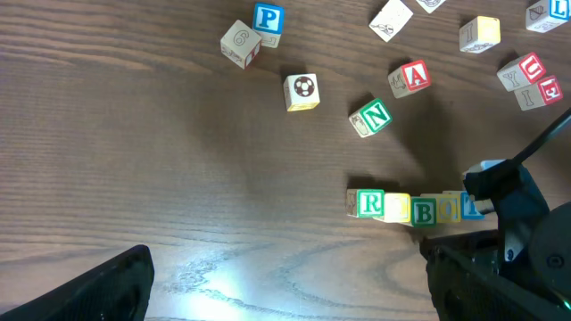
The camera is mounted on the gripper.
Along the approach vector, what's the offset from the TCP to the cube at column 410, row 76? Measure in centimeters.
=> 25.4 cm.
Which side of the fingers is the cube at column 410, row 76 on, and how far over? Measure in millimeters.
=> 135 mm to the right.
